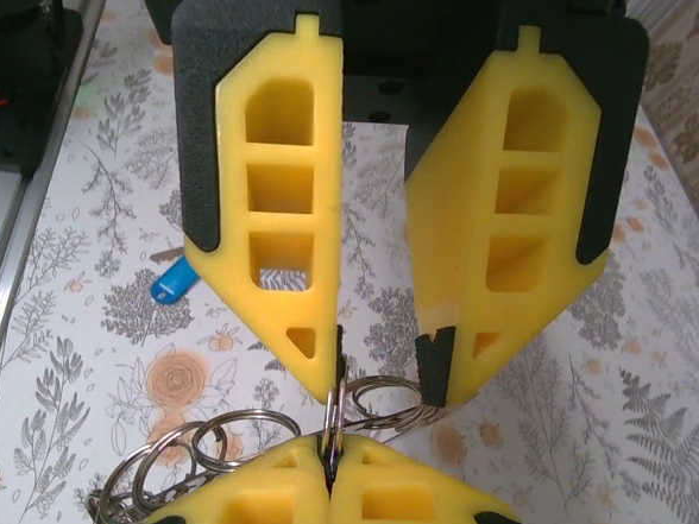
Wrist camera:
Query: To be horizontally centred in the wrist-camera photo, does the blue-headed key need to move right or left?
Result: right
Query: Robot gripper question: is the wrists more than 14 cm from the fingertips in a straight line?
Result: yes
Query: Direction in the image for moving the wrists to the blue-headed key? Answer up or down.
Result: up
